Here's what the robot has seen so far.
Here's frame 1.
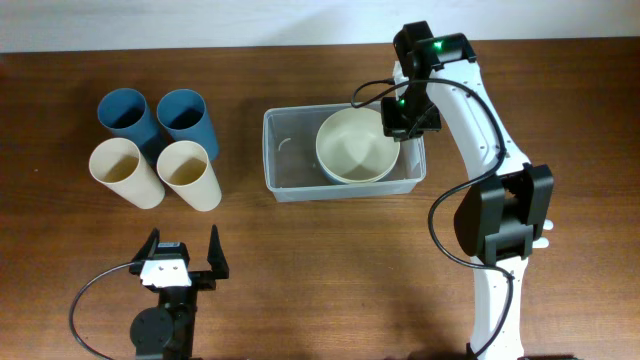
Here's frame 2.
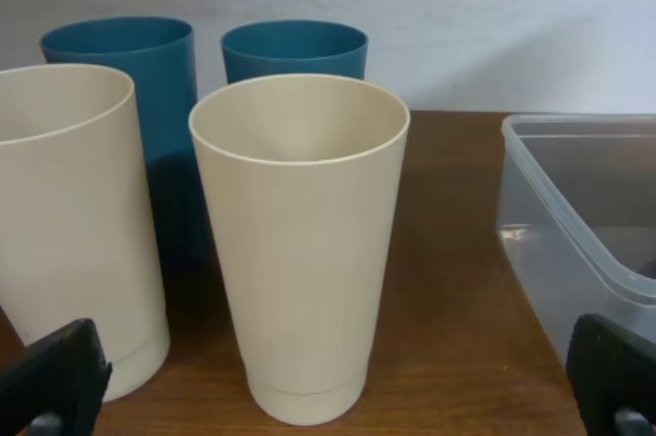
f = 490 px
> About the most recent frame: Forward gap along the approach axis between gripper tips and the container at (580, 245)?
Approximately 13.7 centimetres
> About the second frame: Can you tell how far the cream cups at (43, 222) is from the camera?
Approximately 19.9 centimetres
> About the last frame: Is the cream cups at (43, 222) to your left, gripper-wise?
Yes
